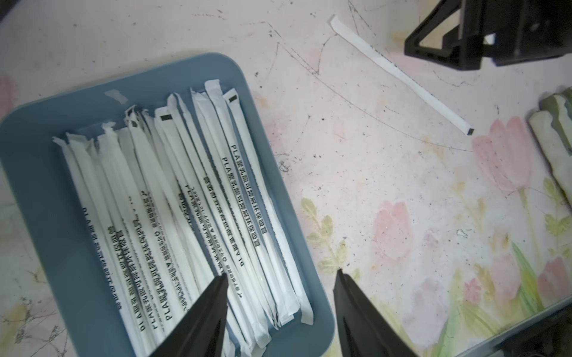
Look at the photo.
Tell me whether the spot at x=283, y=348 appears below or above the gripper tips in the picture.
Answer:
below
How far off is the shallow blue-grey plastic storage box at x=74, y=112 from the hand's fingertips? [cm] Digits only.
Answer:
20.9
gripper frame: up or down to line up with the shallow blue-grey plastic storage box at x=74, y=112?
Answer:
up
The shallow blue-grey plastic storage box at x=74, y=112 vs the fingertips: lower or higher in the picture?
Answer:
higher
